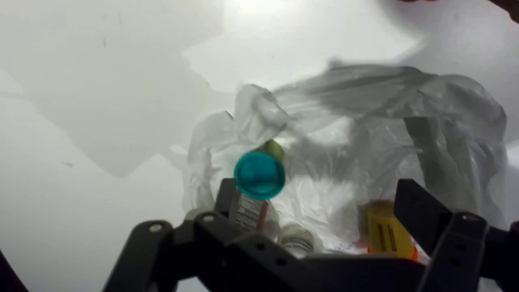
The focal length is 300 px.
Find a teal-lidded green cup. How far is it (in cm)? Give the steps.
Pixel: (260, 168)
Edges: (250, 151), (275, 195)
Size in the image = sqrt((275 - 250)^2 + (195 - 151)^2) = 51 px
Actual size ≈ 5.1 cm
Depth = focal length * actual size / size in the image = 300 * 5.1 / 51 = 30.0 cm
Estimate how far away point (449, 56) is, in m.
0.272
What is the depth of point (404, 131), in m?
0.303
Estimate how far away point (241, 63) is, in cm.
30.7
